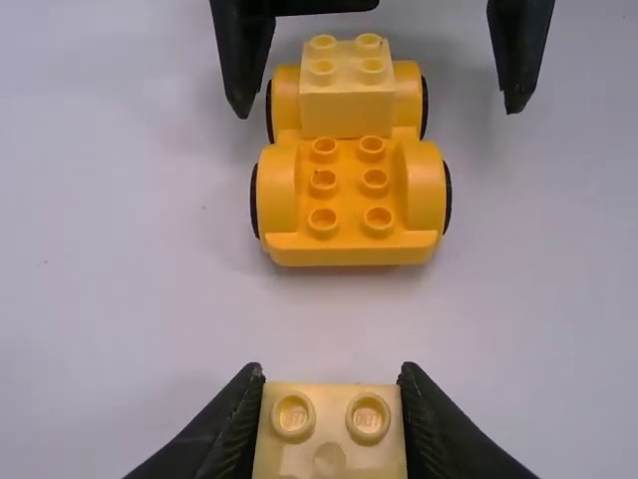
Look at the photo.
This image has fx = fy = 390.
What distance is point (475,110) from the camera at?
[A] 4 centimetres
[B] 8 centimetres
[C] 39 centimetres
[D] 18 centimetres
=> [D]
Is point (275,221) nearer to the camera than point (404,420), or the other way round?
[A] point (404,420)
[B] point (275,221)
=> [A]
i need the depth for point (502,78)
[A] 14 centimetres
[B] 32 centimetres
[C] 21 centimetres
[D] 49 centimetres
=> [A]
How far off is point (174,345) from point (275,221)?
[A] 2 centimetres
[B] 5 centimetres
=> [B]
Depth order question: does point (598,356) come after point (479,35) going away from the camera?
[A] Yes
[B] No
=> [B]
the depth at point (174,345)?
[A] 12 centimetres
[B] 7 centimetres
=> [A]
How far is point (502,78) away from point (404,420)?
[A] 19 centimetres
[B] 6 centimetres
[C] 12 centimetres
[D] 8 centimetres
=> [C]
